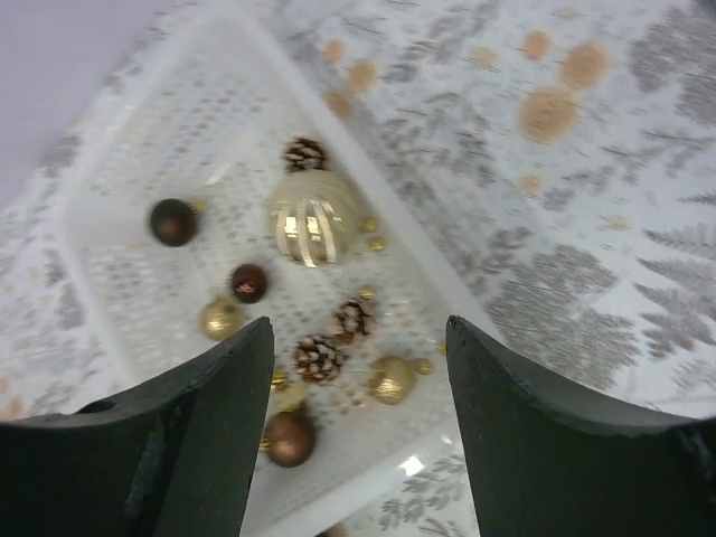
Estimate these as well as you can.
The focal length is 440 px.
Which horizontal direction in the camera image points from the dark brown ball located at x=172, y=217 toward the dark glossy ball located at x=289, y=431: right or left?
right
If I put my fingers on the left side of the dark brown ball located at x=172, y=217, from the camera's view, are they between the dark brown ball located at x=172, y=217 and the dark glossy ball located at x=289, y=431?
no
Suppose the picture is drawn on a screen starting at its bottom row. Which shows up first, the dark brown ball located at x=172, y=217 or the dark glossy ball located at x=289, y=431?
the dark glossy ball
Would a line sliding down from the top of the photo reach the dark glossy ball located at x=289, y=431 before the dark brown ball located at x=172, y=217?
no
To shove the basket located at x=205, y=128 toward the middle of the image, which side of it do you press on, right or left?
left
